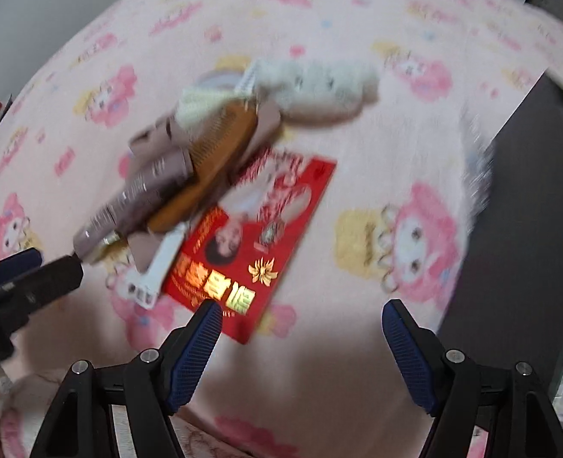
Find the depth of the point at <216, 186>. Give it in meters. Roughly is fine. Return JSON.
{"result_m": 0.19}
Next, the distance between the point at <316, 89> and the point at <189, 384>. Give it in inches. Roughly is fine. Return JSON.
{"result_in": 8}
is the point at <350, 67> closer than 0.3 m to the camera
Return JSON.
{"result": true}
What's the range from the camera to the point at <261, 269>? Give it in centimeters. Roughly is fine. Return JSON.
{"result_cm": 17}
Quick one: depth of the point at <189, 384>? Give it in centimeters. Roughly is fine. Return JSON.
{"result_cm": 7}
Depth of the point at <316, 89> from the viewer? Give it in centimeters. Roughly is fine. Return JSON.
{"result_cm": 18}
